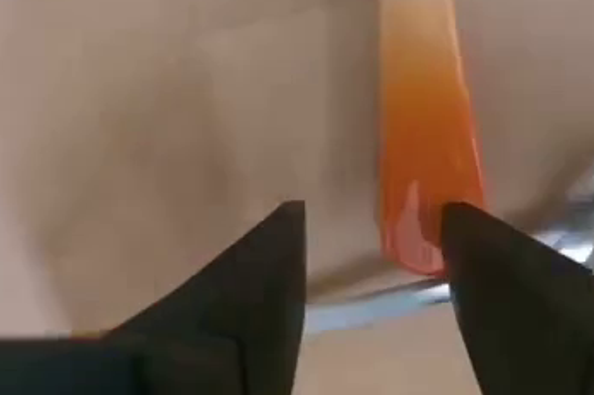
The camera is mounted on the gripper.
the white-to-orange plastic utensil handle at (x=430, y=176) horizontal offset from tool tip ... 1.1 cm right.
